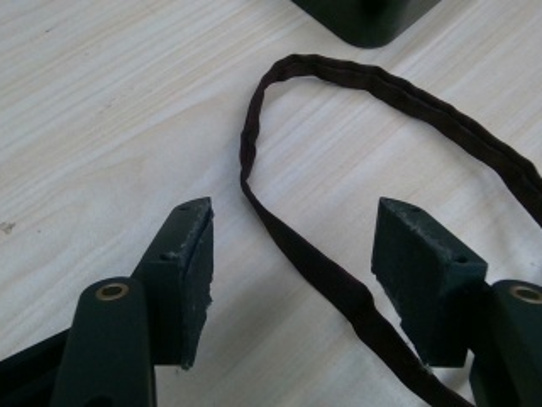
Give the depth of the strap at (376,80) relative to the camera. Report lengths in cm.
17.1 cm
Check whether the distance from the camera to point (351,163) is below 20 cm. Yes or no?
yes
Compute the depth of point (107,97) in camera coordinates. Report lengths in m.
0.169 m
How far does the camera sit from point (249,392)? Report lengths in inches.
5.1 in
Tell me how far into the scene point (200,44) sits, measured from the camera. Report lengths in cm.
18.2 cm
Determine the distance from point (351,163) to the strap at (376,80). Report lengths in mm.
43 mm
